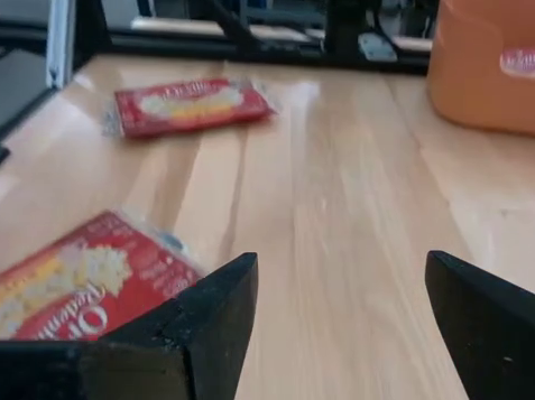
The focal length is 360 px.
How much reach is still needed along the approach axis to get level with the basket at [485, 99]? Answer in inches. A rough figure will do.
Around 13 in.

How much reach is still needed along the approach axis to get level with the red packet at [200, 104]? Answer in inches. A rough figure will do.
Around 12 in.

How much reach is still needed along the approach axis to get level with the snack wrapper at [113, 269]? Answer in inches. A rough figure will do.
Around 4 in.

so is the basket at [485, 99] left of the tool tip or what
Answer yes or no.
No.

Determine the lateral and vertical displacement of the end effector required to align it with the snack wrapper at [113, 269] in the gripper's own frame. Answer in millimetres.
132 mm to the left, 63 mm down.

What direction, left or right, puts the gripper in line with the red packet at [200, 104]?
Left.

